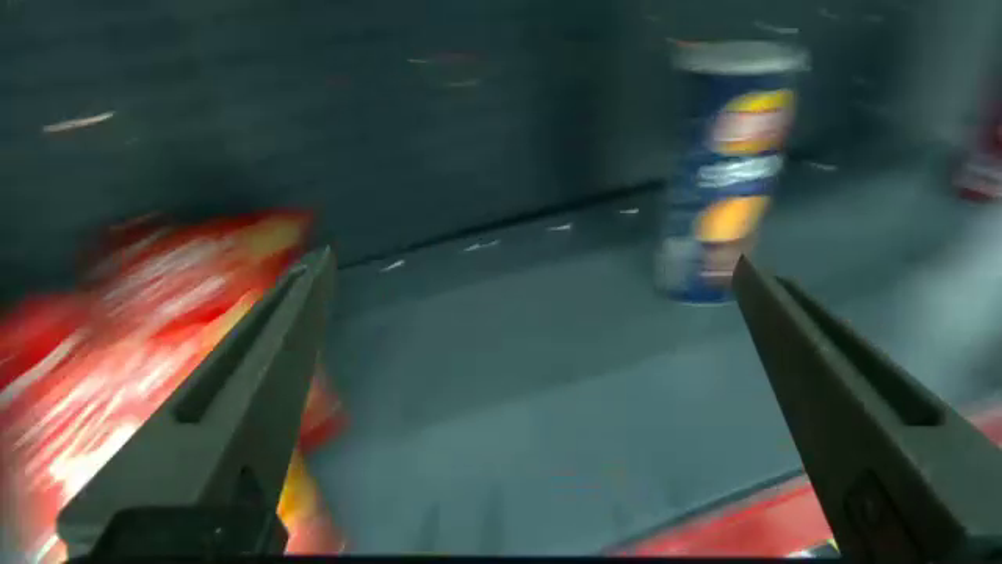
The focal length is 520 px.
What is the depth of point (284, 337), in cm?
9.5
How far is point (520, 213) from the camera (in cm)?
50.0
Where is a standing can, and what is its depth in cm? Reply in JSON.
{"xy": [728, 173], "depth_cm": 37.9}
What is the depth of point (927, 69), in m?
0.589
